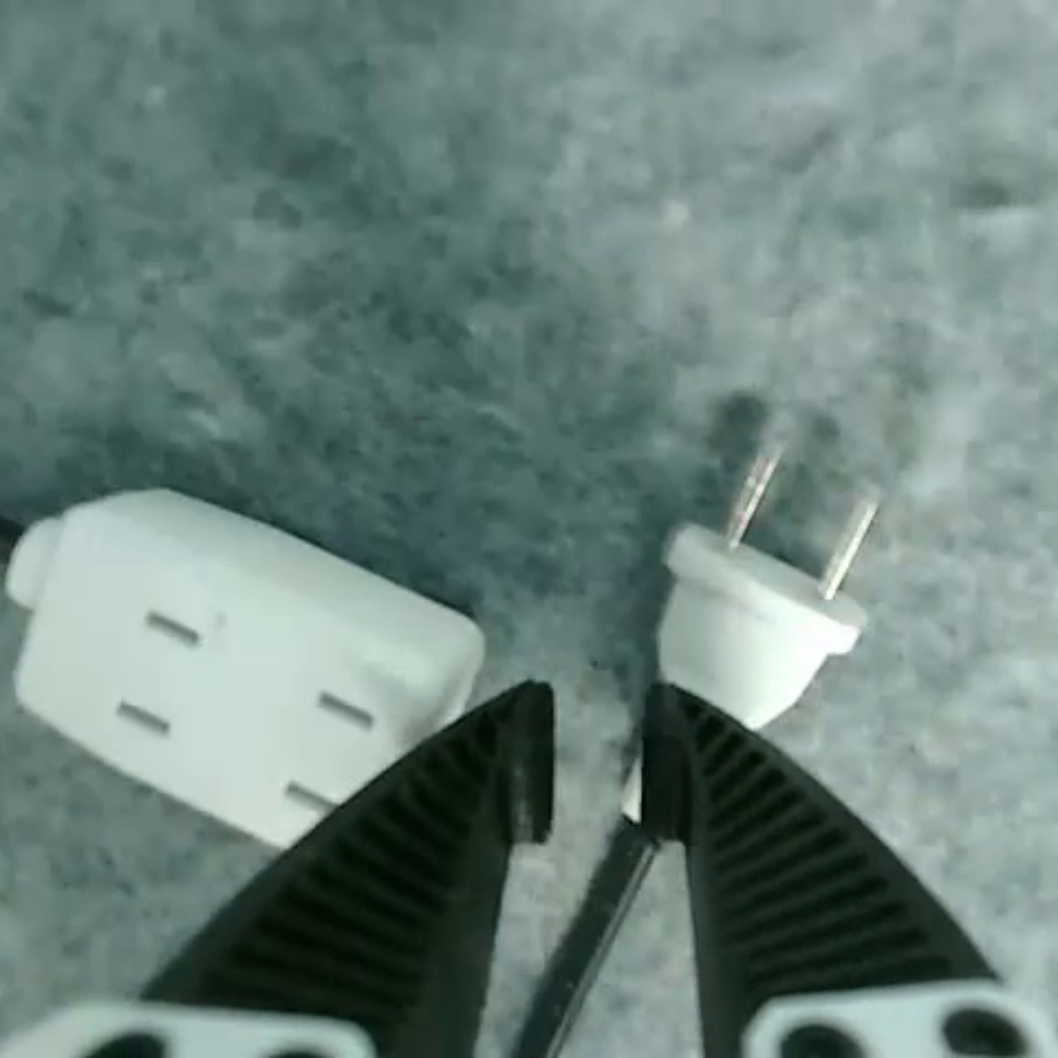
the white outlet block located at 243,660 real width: 3.2 centimeters
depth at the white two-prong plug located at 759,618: 11.5 centimeters
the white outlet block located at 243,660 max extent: 5.2 centimeters
